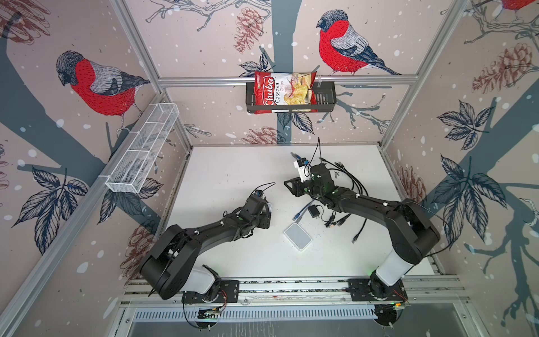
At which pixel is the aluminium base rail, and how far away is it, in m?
(450, 289), 0.758 m
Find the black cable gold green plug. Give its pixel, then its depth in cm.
(337, 164), 114.2 cm
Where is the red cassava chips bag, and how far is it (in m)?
(270, 88), 0.907 m
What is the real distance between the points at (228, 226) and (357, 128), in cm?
96.4
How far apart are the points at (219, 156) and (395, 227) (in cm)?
97.0
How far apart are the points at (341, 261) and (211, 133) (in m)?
0.962
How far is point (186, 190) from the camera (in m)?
1.060
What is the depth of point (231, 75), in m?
0.984
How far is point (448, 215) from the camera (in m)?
0.808
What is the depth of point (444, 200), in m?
0.827
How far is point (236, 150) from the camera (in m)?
1.264
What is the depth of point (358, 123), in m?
1.190
